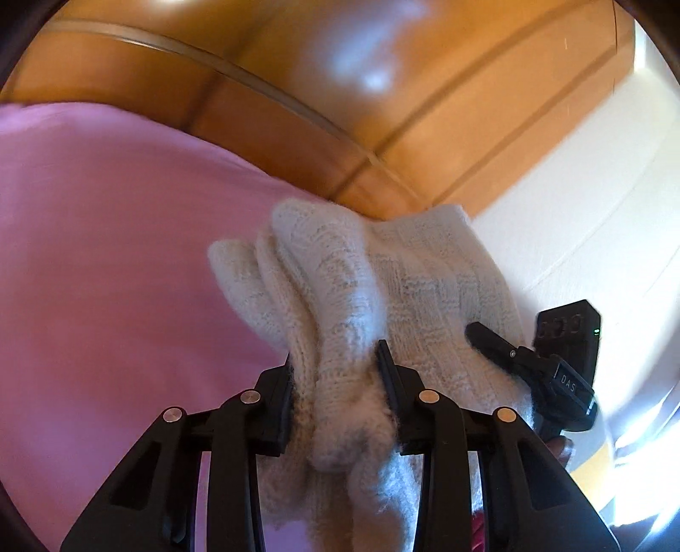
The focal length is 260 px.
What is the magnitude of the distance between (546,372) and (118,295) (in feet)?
1.01

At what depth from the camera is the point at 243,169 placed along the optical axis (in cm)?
40.1

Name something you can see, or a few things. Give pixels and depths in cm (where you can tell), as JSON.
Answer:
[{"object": "folded cream knit", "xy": [408, 289], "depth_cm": 13.3}, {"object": "pink blanket", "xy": [106, 255]}]

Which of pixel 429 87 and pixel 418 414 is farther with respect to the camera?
pixel 429 87

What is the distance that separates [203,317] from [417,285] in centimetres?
17.7

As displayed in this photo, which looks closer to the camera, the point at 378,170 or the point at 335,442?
the point at 335,442

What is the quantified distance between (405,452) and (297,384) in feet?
0.16

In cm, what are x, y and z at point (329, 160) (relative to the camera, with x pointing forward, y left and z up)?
(51.1, 2.3, 25.7)

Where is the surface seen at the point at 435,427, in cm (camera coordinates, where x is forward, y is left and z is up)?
(6.5, -2.8, -4.2)

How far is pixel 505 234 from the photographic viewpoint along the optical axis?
3.122 feet

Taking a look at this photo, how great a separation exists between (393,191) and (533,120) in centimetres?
58.3

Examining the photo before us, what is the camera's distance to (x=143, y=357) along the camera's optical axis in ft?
0.48

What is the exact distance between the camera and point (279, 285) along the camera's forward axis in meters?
0.12

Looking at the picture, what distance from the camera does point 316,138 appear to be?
44.9 cm

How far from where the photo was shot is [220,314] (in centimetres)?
22.0

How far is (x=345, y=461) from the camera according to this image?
7.9 centimetres

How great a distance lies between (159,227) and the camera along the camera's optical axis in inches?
8.45

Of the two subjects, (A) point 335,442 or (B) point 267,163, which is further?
(B) point 267,163
